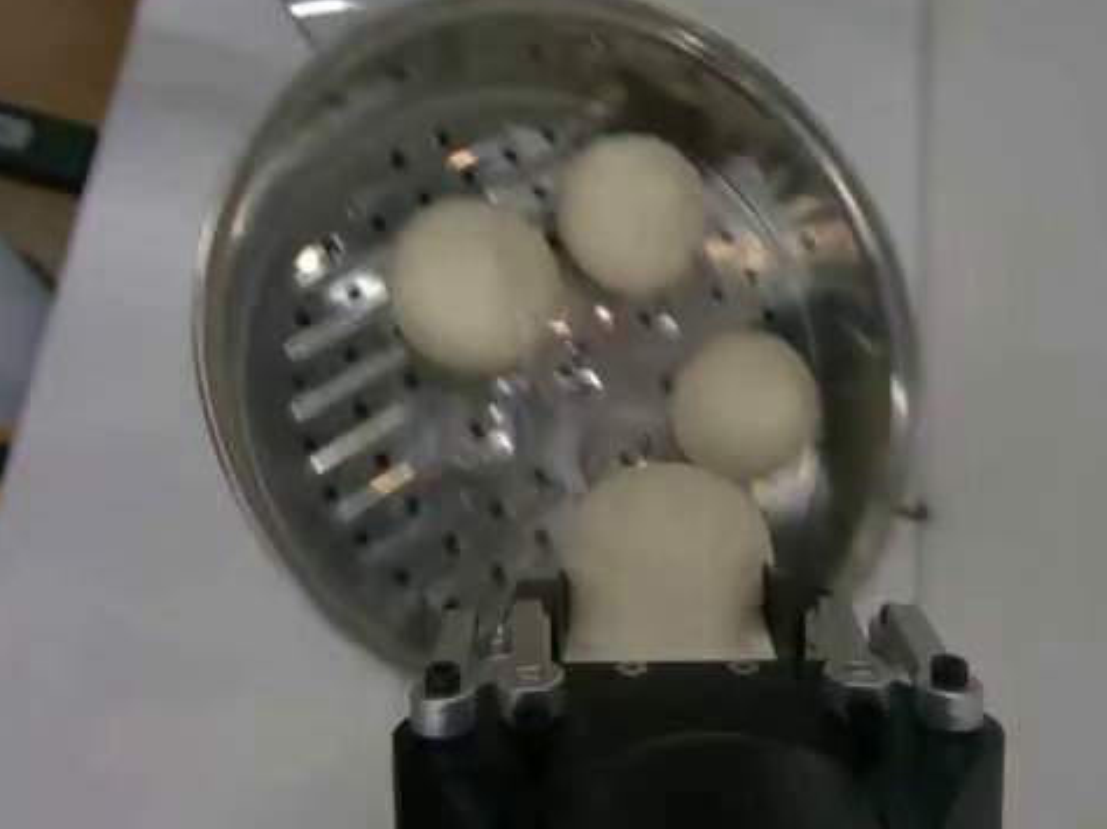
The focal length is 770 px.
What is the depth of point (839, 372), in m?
0.374
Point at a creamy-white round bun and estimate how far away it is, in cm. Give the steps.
Location: (631, 220)
Edge pixels: (631, 134), (631, 295)
Size in the image = 295 - 134 = 161 px
Real size ~ 7.4 cm
Distance = focal length * real size / size in the image = 770 * 7.4 / 161 = 35.4 cm
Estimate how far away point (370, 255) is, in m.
0.346
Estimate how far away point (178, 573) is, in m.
0.426
